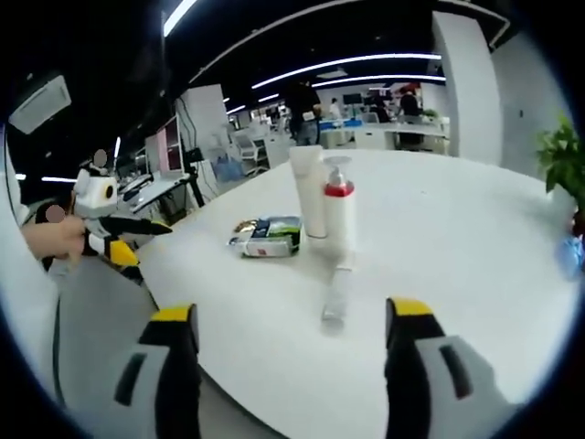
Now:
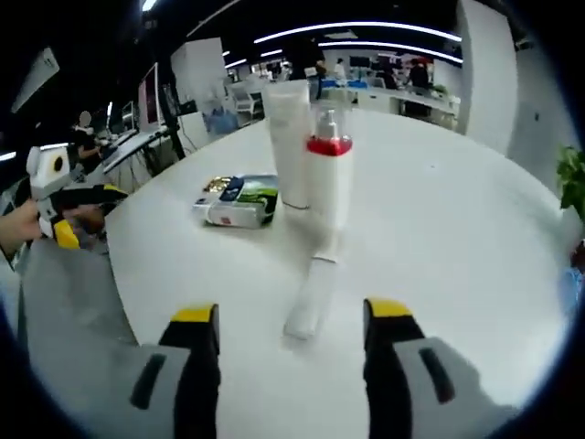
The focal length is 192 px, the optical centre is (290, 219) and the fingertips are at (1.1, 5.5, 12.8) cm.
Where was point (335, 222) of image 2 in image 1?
[349, 246]
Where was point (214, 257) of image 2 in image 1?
[256, 280]
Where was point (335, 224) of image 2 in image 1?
[350, 248]
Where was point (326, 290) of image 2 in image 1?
[347, 299]
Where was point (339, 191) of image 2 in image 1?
[349, 221]
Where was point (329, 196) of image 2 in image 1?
[342, 227]
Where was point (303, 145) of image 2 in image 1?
[320, 191]
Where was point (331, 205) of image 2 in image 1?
[344, 233]
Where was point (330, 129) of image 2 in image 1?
[339, 179]
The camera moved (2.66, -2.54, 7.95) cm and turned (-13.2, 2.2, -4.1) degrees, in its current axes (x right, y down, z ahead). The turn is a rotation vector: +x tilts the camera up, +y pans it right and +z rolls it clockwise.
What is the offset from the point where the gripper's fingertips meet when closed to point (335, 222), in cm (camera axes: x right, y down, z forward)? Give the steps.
Match in image 1: (349, 246)
Lens distortion: too large to triangulate
Depth ≈ 21.2 cm
Right of the camera = (x - centre x) * depth / focal length = (335 - 290) * 21.2 / 192 = 5.0 cm
Down from the camera = (y - centre y) * depth / focal length = (222 - 219) * 21.2 / 192 = 0.3 cm
From the fingertips = (right, down, depth) - fingertips = (5.0, 0.3, 21.2) - (1.1, 5.5, 12.8) = (3.9, -5.2, 8.4) cm
Between the fingers? no
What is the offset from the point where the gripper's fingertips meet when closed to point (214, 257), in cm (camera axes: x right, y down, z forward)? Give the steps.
Match in image 1: (256, 280)
Lens distortion: too large to triangulate
Depth ≈ 23.9 cm
Right of the camera ≈ -10.2 cm
Down from the camera ≈ 5.1 cm
From the fingertips = (right, down, depth) - fingertips = (-10.2, 5.1, 23.9) - (1.1, 5.5, 12.8) = (-11.3, -0.4, 11.1) cm
Between the fingers? no
